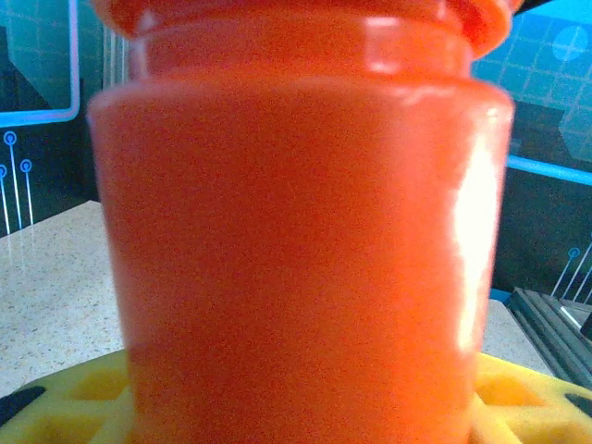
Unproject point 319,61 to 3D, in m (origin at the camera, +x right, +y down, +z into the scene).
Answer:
(0.003, -0.020, 0.044)

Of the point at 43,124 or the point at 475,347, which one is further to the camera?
the point at 43,124

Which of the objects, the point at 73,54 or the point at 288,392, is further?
the point at 73,54

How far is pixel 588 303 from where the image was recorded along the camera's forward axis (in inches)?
23.93

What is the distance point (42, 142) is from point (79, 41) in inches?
6.17

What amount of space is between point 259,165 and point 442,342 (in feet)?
0.11

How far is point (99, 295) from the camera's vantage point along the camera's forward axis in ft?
1.30

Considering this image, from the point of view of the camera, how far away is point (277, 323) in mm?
45

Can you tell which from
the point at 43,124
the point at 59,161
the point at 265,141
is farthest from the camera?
the point at 59,161

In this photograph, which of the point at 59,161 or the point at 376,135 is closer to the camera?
the point at 376,135

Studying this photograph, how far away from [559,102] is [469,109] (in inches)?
24.39

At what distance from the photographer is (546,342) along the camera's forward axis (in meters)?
0.50

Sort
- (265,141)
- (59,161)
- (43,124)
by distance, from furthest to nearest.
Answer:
1. (59,161)
2. (43,124)
3. (265,141)

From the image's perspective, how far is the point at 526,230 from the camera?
22.98 inches

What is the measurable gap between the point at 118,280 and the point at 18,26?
53.4cm

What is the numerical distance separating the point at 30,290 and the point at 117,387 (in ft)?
1.32

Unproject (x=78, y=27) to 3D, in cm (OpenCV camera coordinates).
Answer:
(-30.9, -27.5, 50.5)

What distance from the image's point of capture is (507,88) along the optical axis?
0.53m

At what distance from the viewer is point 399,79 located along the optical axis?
0.144 ft

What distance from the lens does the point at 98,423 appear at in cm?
5.5

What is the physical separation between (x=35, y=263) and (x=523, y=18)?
0.71 meters

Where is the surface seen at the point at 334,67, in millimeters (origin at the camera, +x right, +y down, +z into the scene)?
(5, -19, 44)

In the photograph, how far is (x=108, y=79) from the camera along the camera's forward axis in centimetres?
57.7
